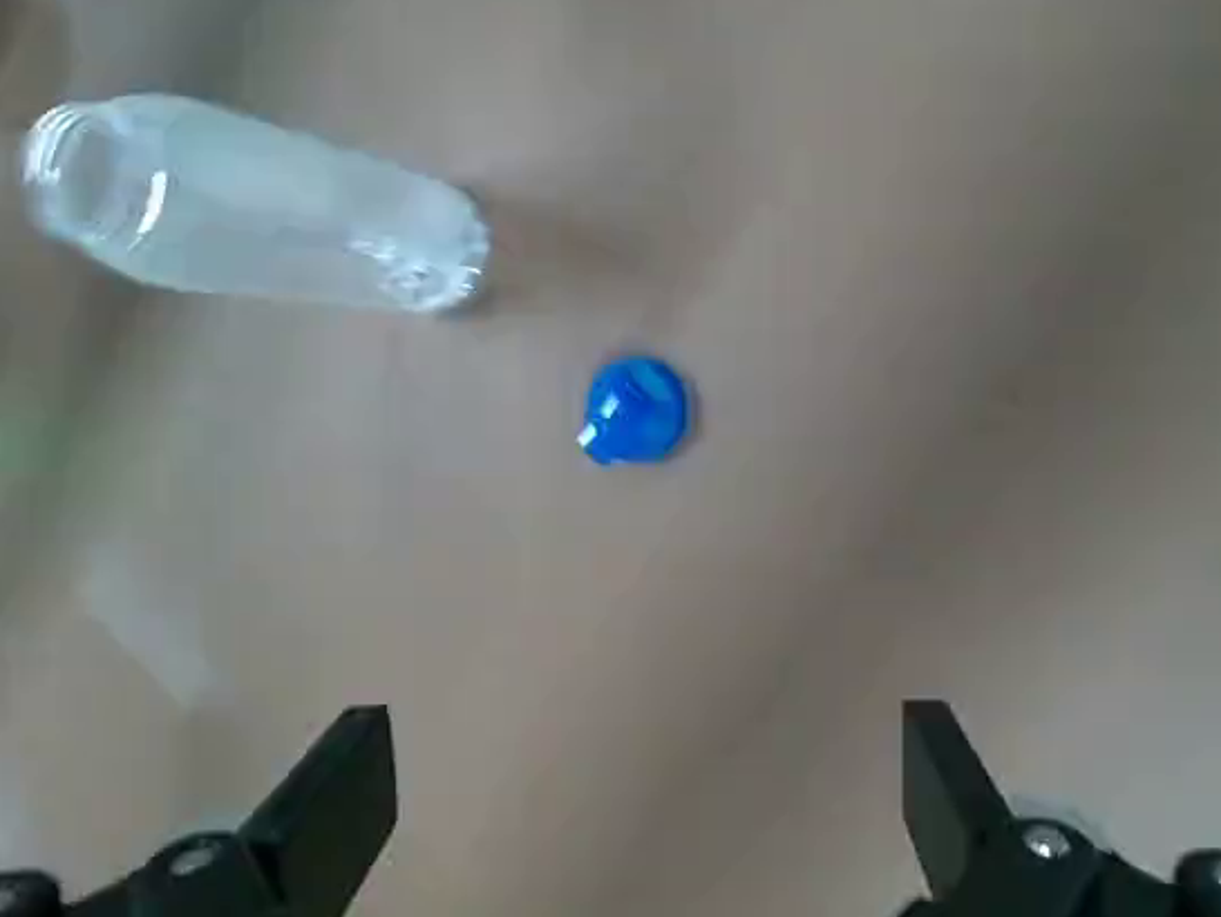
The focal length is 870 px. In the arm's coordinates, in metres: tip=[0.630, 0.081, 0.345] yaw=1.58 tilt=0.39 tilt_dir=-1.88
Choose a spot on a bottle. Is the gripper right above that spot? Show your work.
Bottle: pixel (195, 197)
Where the gripper would land: (918, 506)
Gap right in the picture ≈ -0.273 m
Gap up in the picture ≈ 0.146 m
Picture right, in the arm's axes = (cos(yaw), sin(yaw)) = (cos(1.58), sin(1.58)) = (-0.009, 1.000)
Picture up, in the arm's axes = (-sin(yaw), cos(yaw)) = (-1.000, -0.009)
Move = gap right × picture right + gap up × picture up = -0.273 × (-0.009, 1.000) + 0.146 × (-1.000, -0.009) = (-0.144, -0.274) m
New position = tip + move = (0.630, 0.081) + (-0.144, -0.274) = (0.486, -0.193) m
Distance to move = √((-0.144)² + (-0.274)²) = 0.310 m
Lined up (within 0.02 m)? 0.310 ≥ 0.02, so no
